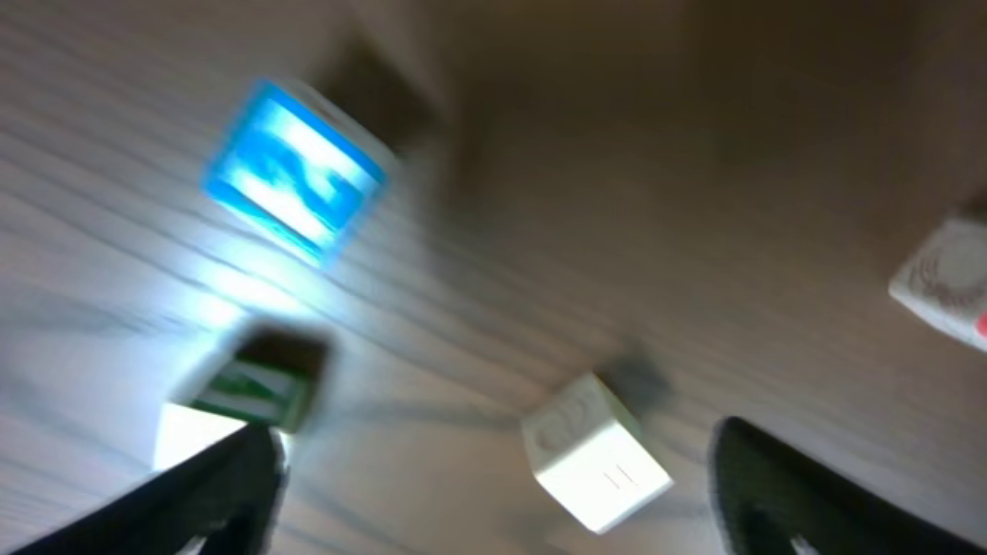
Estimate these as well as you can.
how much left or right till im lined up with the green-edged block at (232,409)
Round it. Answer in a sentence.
Seen from the wrist camera, the green-edged block at (232,409) is offset from the fingertips by 0.07 metres to the left.
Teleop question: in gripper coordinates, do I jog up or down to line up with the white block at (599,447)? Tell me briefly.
Shift down.
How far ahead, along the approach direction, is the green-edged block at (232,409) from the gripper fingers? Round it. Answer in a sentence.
Along the gripper's pointing direction, the green-edged block at (232,409) lies ahead of the fingertips by 0.04 metres.
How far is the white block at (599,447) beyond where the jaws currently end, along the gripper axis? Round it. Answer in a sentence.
The fingertips would draw even with the white block at (599,447) after a forward move of 0.04 metres.
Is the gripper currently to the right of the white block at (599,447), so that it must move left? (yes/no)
no
